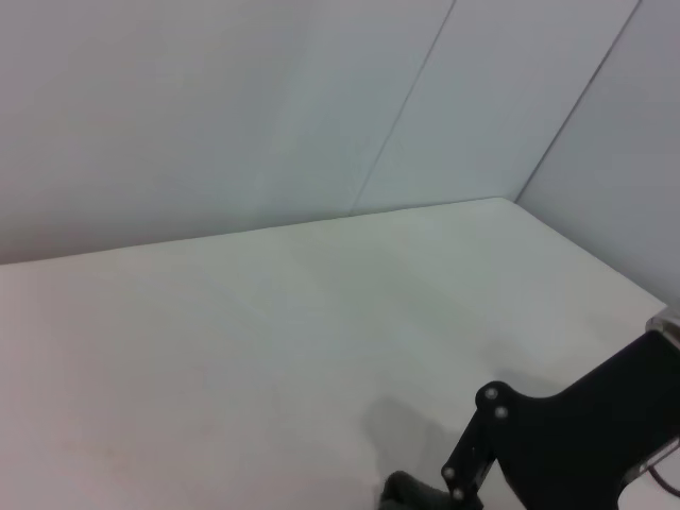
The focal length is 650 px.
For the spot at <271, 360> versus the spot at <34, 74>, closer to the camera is the spot at <34, 74>.
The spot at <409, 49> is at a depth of 52.6 cm.
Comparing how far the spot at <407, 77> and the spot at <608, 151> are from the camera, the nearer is the spot at <407, 77>.
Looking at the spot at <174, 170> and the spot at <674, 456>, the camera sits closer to the spot at <174, 170>.
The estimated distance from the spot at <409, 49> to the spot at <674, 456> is 37.9 cm.
